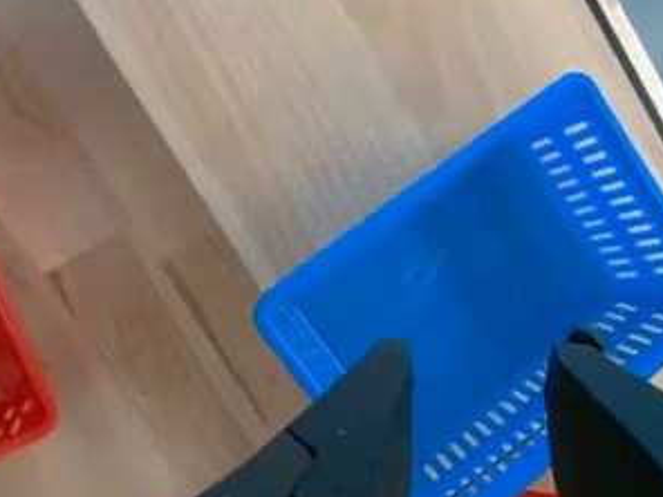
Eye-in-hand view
Are the camera and the spot at x=182, y=7 more than 60 centimeters apart? (yes/no)

No.

distance from camera to the spot at x=505, y=173 (centimetres)? Tell me briefly.

I'd estimate 32.0 centimeters.

How far does the spot at x=258, y=1 lie from the point of view of this shot (centimetres)? Tell me briefly.

Close to 30.6 centimeters.

At what distance from the camera does the tilted blue slotted plastic basket near x=493, y=321 appear (centimetres)? Tell me briefly.

Roughly 32.4 centimeters.

what is distance of the spot at x=417, y=115 to the camera
In centimetres, please. Tell me briefly.

Its depth is about 31.9 centimeters.

Camera-to-spot at x=628, y=251 range (centimetres)? Tell me briefly.

The camera is 30.2 centimeters from the spot at x=628, y=251.

How far does the spot at x=104, y=3 lie from the point of view of this shot (centimetres)? Tell me briefly.

That's 29.6 centimeters.

distance from camera to the spot at x=393, y=124 (centimetres)? Tell me briefly.

31.6 centimeters.

